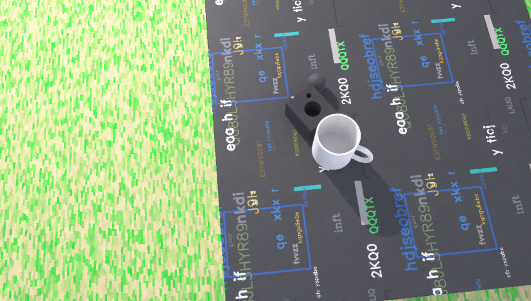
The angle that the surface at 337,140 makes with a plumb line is 90 degrees.
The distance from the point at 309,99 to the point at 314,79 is 5.6 centimetres.
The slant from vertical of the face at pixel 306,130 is 1 degree.
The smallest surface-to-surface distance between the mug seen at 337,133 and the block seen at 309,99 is 0.4 centimetres.
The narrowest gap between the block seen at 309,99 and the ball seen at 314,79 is 0.6 centimetres.
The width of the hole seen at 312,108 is 3.4 centimetres.
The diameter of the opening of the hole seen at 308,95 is 1.1 centimetres.
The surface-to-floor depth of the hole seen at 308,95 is 1.7 centimetres.
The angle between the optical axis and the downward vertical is 20 degrees.
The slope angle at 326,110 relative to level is 0 degrees.
